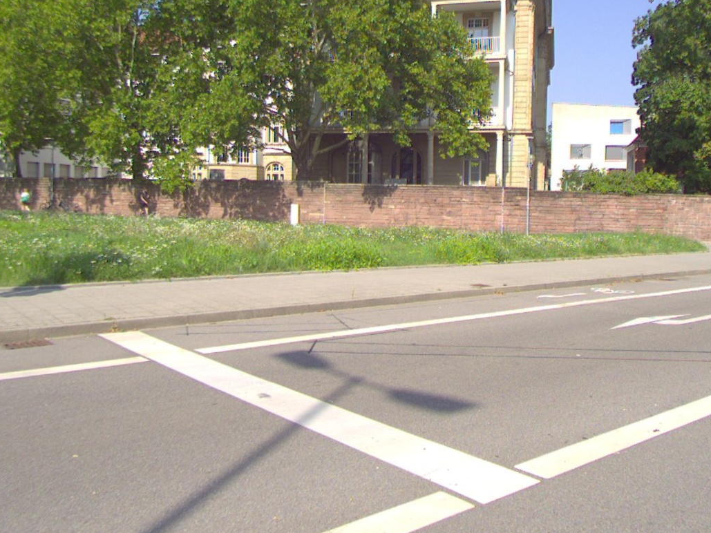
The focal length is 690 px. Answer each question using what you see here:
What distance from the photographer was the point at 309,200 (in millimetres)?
36209

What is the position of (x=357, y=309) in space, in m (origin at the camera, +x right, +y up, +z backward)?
(0.03, -0.63, -10.63)

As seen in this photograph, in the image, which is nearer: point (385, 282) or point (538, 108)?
point (385, 282)

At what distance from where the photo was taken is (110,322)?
8.61 meters

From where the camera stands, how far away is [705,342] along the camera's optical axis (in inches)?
323

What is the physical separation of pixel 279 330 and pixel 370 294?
3005mm

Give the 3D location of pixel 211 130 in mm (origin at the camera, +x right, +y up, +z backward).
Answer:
(-8014, 7261, -37602)

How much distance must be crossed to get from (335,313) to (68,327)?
369 cm

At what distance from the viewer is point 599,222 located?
33.6m

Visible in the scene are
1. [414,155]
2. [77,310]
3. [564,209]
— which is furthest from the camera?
[414,155]

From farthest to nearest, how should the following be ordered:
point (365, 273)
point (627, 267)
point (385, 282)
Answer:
point (627, 267) > point (365, 273) > point (385, 282)

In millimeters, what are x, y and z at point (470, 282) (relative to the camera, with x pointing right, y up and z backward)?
(2218, -288, -13351)

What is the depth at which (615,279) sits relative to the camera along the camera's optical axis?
15.8 metres

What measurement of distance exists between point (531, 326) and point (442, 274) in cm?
520

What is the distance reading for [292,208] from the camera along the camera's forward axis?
3623 centimetres

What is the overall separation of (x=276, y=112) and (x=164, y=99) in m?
5.70

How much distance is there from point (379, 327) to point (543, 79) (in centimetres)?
5114

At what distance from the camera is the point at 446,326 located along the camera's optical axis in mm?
9084

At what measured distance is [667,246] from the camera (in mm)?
23585

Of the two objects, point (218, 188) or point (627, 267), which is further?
point (218, 188)

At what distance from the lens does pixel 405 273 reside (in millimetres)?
14285

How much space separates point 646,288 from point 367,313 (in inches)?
277

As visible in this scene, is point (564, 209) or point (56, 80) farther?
point (56, 80)
